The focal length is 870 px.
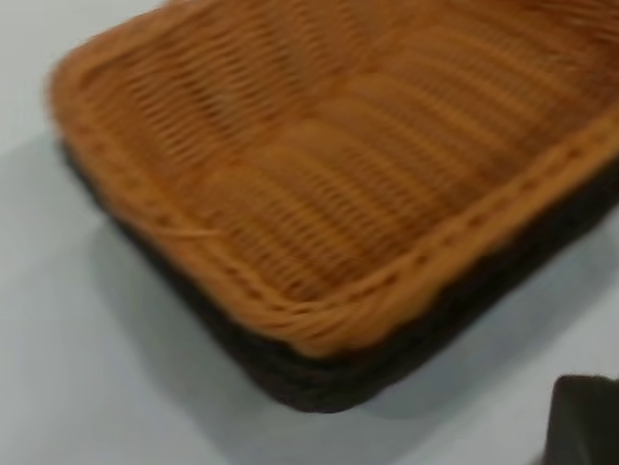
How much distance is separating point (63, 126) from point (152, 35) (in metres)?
0.089

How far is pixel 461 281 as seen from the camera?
37.5 centimetres

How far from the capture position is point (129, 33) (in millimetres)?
471

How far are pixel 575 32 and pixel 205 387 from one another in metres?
0.314

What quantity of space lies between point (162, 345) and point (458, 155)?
0.203 meters

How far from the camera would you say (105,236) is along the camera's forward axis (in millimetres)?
507

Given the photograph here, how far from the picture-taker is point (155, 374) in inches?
17.99

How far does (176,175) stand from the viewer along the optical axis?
0.504 m

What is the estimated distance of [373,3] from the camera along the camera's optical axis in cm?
55.2

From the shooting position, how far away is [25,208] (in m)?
0.517

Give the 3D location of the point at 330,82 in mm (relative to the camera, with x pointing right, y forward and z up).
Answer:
(13, 550, 94)

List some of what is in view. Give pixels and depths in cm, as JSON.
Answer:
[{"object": "black basket", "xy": [315, 368], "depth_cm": 35.7}, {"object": "brown basket", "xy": [386, 132], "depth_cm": 53.1}]

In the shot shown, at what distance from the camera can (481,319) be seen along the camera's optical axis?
482 mm

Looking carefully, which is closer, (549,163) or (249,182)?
(549,163)

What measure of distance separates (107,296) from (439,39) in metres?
0.268

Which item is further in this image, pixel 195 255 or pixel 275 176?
pixel 275 176

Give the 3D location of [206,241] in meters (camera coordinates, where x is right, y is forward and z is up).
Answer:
(-0.042, 0.358, -0.004)
